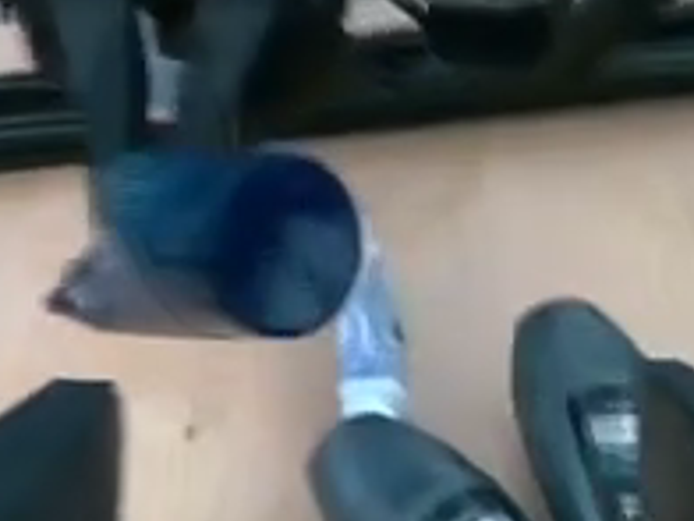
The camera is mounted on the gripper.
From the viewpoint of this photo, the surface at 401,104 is 550 millimeters away.
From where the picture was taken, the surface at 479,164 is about 524 millimeters away.
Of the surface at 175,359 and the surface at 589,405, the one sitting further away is the surface at 175,359.
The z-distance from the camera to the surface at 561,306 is 377 millimeters.
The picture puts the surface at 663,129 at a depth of 532 millimeters.
